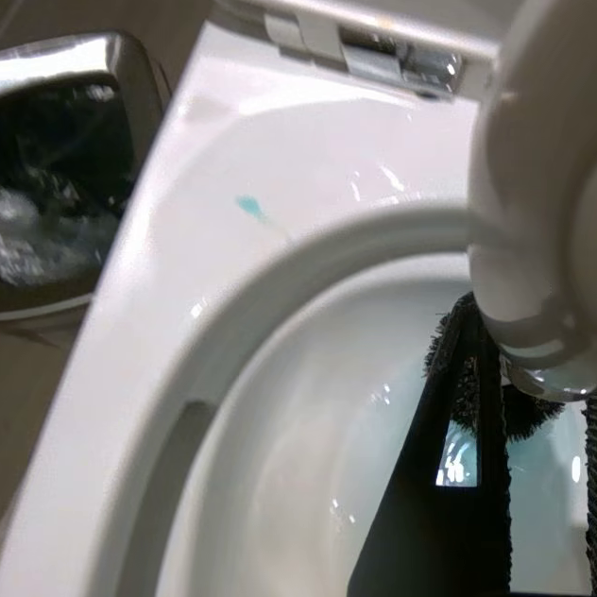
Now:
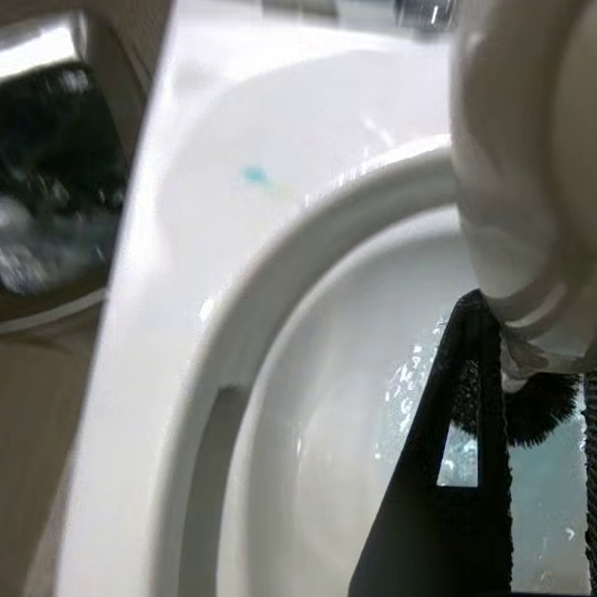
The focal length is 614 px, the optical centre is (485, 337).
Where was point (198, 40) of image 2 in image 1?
[216, 73]
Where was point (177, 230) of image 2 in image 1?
[168, 247]
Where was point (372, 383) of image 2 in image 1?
[343, 410]
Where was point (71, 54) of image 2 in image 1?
[101, 66]
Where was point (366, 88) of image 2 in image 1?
[365, 137]
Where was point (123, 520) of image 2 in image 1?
[72, 519]
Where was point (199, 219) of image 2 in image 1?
[191, 240]
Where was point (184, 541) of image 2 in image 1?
[130, 548]
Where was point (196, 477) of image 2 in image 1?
[151, 486]
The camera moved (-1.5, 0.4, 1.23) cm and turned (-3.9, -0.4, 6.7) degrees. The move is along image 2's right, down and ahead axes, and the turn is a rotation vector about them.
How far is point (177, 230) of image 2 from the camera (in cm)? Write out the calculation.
In image 1: (168, 247)
Lens distortion: small
Corrected for the turn = (168, 247) rotated by (3.9, 0.4, -6.7) degrees = (159, 242)
Shift in x = 159 - 177 = -18 px
Pixels from centre = 159 - 485 = -326 px
Depth = (focal length * move right - pixels from centre * move ahead) / shift = (614 * (-1.5) - (-326) * 1.23) / (-18) = (-921 - (-400.98)) / (-18) = -520.02 / (-18) = 28.9 cm
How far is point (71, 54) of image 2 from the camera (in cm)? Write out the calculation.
In image 1: (101, 66)
Lens distortion: too large to triangulate
Depth by eye ≈ 45.4 cm
